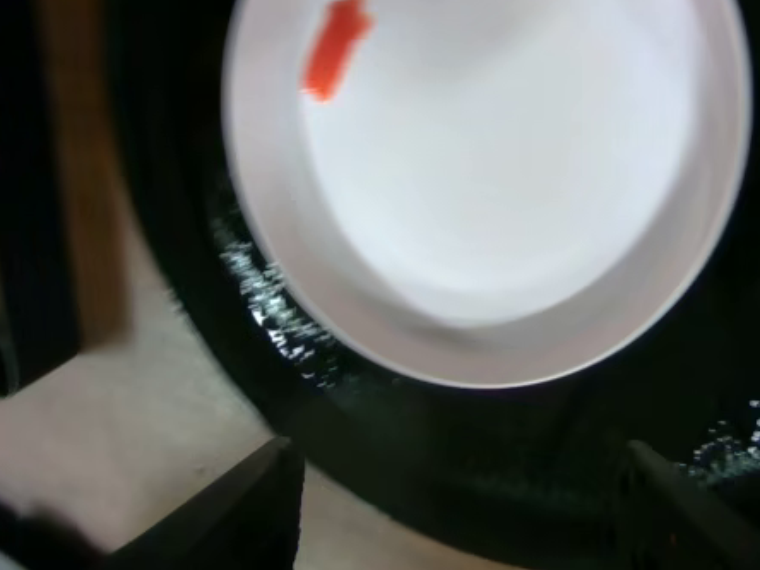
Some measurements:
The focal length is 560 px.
how to center the jaws on the plate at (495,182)? left or right, up or down, how much
You'd go 0.6 in to the right and 0.5 in up.
Tell me whether the jaws would still fall short of the plate once pushed 10 in along their axis.
no
